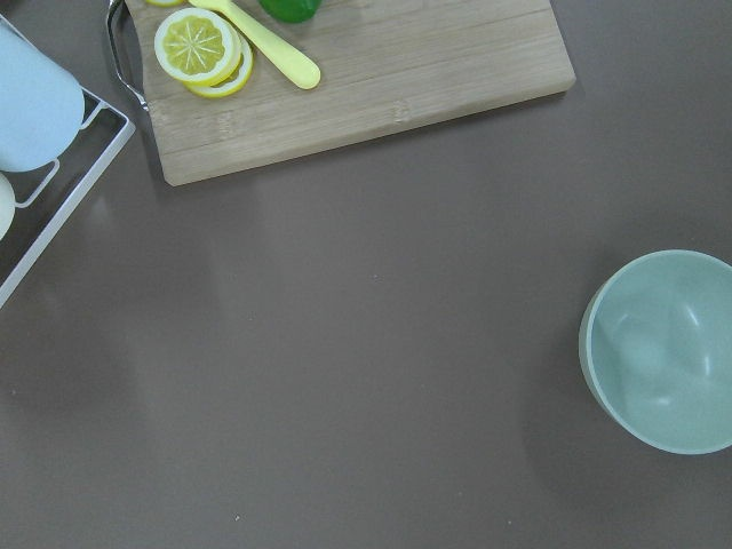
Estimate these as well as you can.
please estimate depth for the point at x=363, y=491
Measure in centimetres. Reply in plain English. Maybe 38.1 centimetres.
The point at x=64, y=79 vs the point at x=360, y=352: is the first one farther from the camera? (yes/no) no
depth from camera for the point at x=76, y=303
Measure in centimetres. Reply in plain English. I'd say 38.8 centimetres.
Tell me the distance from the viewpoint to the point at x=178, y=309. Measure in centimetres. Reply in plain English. 39.1 centimetres.
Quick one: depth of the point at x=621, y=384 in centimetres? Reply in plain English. That's 39.7 centimetres.
